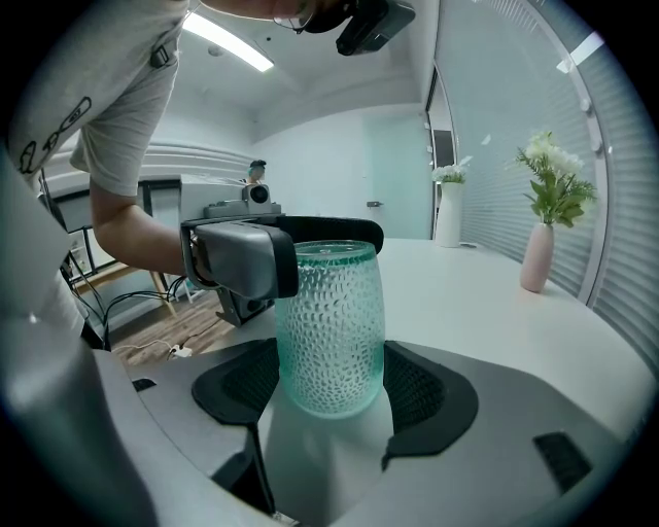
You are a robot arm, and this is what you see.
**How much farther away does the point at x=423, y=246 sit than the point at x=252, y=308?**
The point at x=423, y=246 sits 0.382 metres further back.

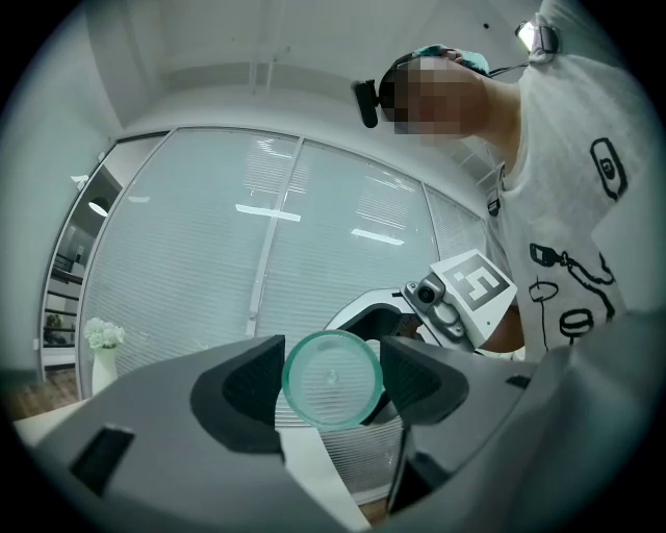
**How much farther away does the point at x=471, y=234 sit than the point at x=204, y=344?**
The point at x=471, y=234 sits 0.830 metres further back.

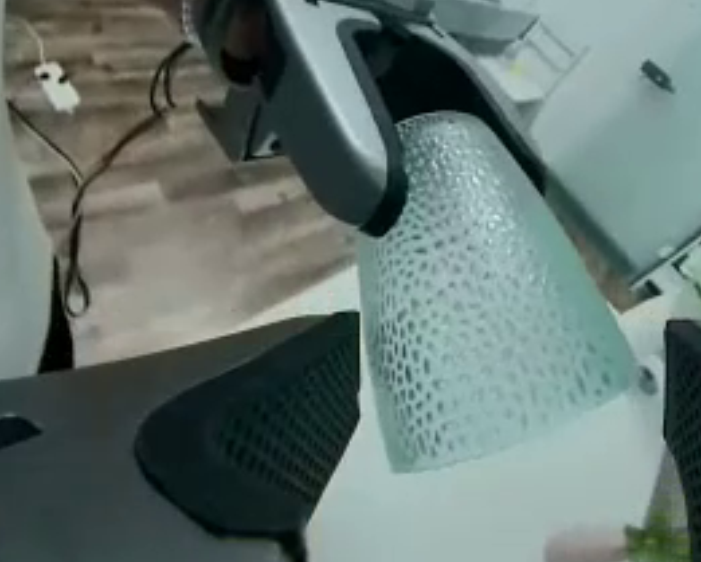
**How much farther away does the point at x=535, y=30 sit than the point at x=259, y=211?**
The point at x=535, y=30 sits 0.305 metres further back.

